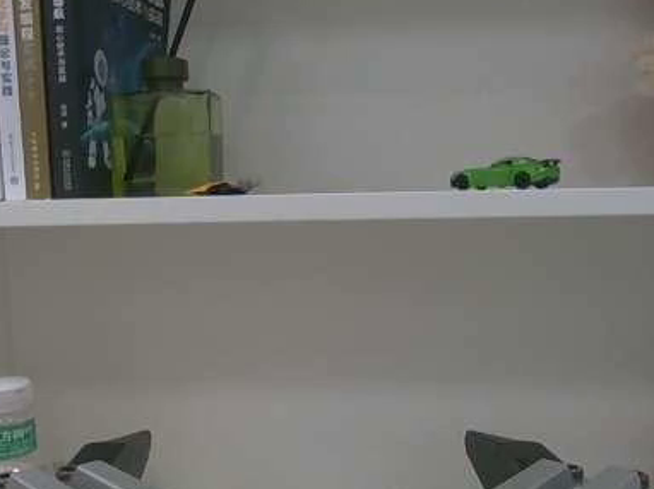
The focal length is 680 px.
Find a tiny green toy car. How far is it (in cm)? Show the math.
Position in the image: (507, 176)
Endpoints: (452, 175), (560, 172)
Size in the image = √((560 - 452)² + (175 - 172)²) = 108 px
Real size ≈ 7.9 cm
Depth = focal length · real size / size in the image = 680 · 7.9 / 108 = 49.7 cm
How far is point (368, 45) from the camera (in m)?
0.665
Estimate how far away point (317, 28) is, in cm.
66.6
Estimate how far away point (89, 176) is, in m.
0.532
